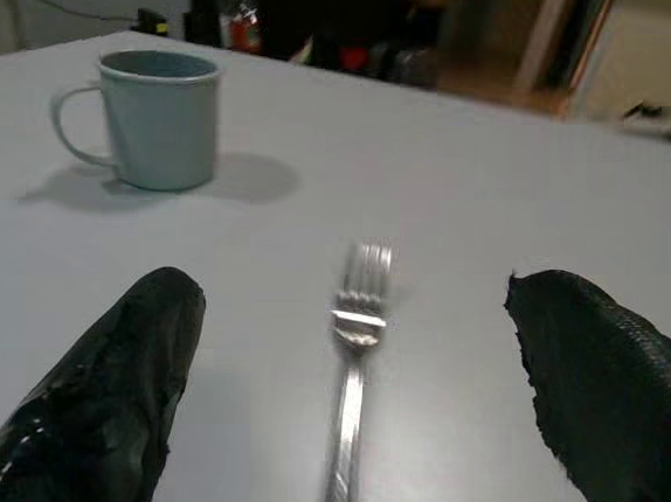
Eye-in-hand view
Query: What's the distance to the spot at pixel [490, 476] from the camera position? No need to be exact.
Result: approx. 171 millimetres
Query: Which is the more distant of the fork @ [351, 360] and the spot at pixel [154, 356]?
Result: the fork @ [351, 360]
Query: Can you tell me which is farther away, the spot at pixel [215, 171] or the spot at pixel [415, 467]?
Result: the spot at pixel [215, 171]
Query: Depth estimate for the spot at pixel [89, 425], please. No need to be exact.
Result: approx. 60 millimetres
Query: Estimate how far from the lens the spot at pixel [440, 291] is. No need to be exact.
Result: approx. 255 millimetres
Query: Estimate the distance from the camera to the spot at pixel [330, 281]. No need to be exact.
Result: approx. 248 millimetres
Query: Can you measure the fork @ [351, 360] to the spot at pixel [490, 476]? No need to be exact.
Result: approx. 70 millimetres
